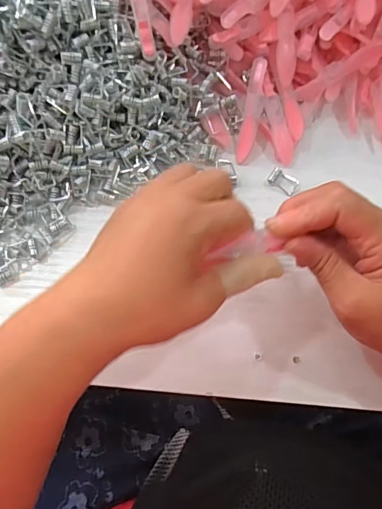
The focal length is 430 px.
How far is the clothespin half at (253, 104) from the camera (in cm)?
34.5
